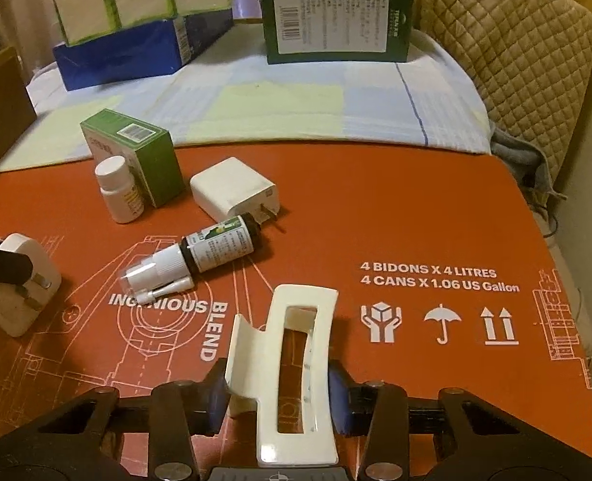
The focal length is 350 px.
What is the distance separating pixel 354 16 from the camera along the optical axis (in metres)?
0.419

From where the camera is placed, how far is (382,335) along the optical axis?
7.40 inches

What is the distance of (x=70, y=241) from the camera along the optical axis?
0.816ft

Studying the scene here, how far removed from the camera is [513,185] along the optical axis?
0.281 m

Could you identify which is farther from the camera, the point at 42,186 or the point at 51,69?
the point at 51,69

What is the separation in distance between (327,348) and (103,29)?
51.9 cm

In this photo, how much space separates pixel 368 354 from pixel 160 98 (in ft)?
1.291

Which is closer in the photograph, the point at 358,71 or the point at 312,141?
the point at 312,141

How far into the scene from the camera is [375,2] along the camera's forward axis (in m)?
0.403

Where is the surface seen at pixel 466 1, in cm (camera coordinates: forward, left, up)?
(50.5, -32.0, 45.6)

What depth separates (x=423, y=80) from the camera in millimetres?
427

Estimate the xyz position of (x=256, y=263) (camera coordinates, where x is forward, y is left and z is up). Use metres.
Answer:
(0.226, 0.025, -0.015)

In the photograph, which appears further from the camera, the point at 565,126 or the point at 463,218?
the point at 565,126

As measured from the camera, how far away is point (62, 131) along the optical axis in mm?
391

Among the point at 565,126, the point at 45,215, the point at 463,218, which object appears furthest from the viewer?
the point at 565,126

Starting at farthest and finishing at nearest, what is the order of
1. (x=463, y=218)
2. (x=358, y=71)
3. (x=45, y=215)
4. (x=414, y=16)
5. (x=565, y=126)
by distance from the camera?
(x=565, y=126), (x=414, y=16), (x=358, y=71), (x=45, y=215), (x=463, y=218)

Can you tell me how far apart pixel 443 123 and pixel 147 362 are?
1.137 ft

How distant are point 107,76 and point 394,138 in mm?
452

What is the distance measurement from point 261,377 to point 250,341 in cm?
1.8

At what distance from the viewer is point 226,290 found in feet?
0.694

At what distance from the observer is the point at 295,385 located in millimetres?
145

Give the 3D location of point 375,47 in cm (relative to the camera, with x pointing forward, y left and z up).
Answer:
(45.5, -11.6, 27.9)

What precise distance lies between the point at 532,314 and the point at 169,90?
18.21 inches
